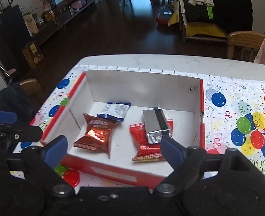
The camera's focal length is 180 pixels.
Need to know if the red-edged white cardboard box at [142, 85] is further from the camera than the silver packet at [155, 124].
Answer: yes
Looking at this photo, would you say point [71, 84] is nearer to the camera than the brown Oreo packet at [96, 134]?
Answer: no
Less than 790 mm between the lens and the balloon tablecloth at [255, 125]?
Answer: yes
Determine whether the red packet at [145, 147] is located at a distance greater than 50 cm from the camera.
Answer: no
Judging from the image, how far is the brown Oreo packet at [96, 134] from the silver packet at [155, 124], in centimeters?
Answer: approximately 12.5 cm
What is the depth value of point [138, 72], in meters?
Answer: approximately 0.385 m
